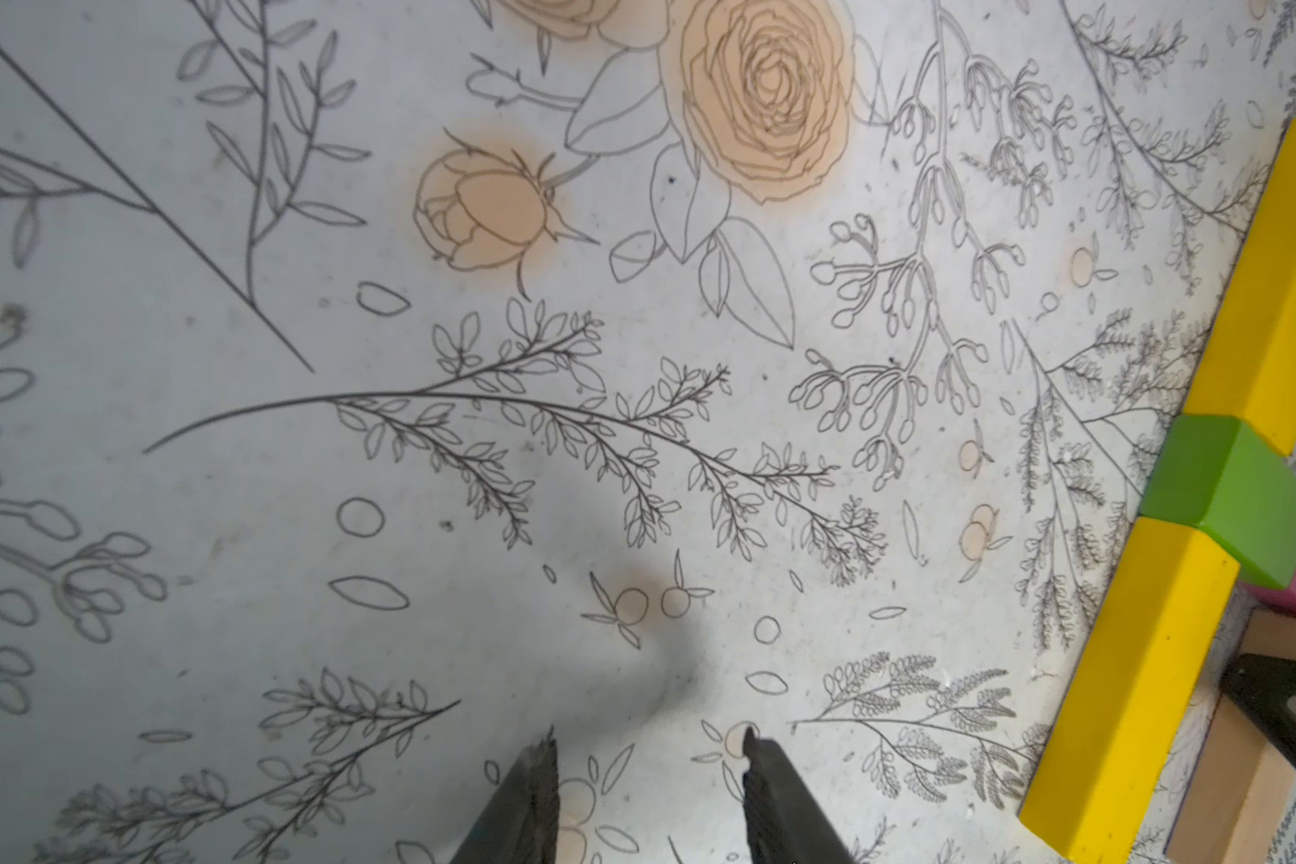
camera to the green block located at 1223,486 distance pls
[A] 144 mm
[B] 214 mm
A

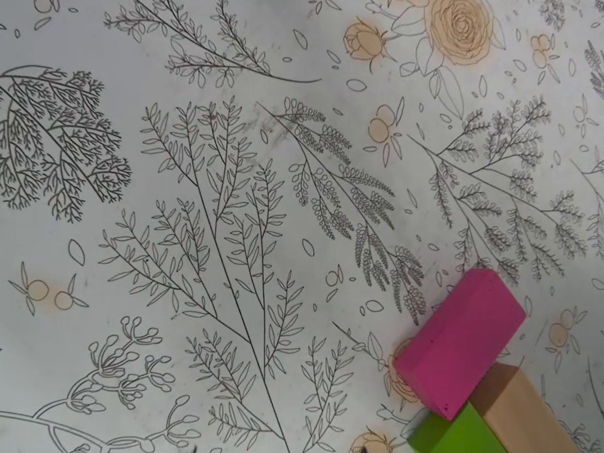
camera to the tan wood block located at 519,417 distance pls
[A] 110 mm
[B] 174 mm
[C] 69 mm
B

